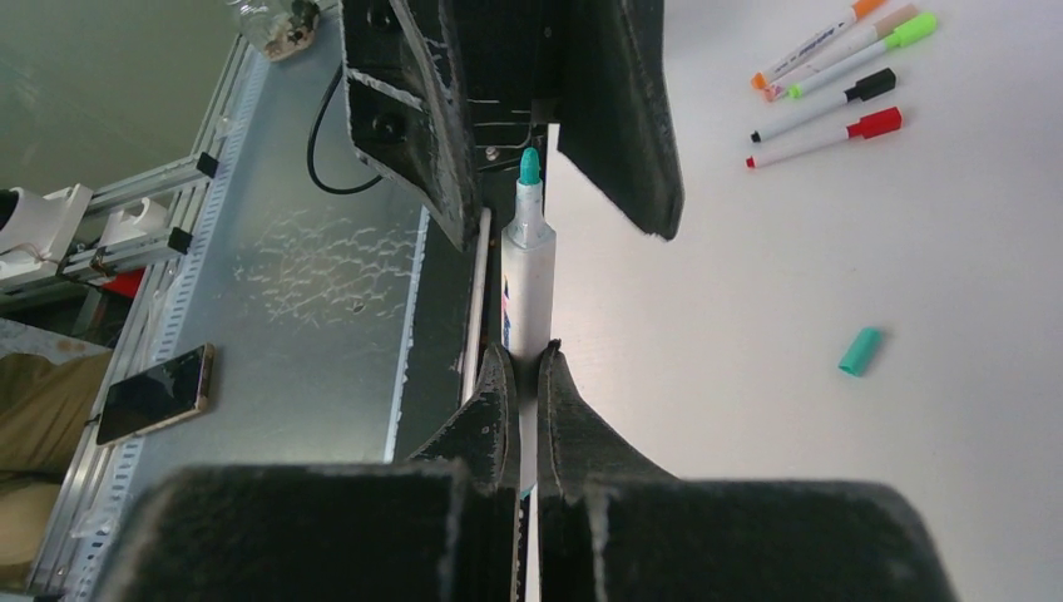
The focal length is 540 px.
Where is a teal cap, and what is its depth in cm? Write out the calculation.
Location: (861, 351)
Edge pixels: (848, 373), (876, 330)
Span in the image = √((876 - 848)² + (373 - 330)²) = 51 px
True span ≈ 3.3 cm
Distance = focal length × true span / span in the image = 540 × 3.3 / 51 = 34.9 cm
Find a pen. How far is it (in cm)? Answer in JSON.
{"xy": [876, 84], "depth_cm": 39.3}
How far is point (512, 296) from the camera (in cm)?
12.7
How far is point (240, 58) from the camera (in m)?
0.865
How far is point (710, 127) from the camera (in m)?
0.450
